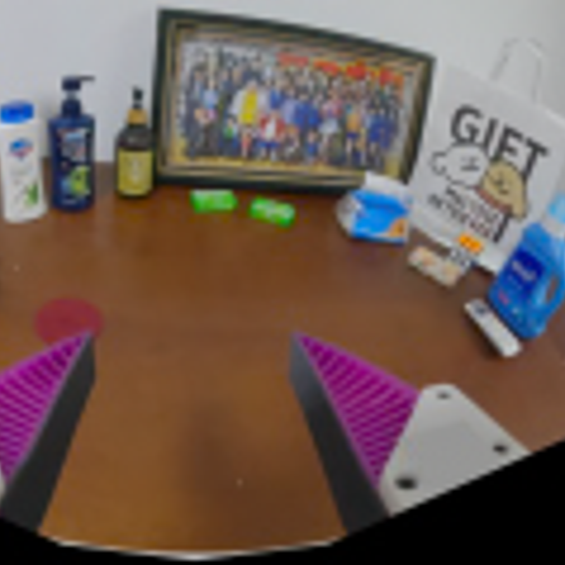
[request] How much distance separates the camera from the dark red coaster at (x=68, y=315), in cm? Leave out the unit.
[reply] 49.7
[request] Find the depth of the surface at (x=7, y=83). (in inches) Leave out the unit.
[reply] 25.3
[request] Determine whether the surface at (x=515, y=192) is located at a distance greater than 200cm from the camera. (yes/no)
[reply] no
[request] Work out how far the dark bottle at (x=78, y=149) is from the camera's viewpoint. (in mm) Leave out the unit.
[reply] 585
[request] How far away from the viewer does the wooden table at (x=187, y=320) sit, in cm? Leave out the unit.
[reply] 54.7
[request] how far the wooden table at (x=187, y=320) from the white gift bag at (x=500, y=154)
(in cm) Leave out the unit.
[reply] 64.0
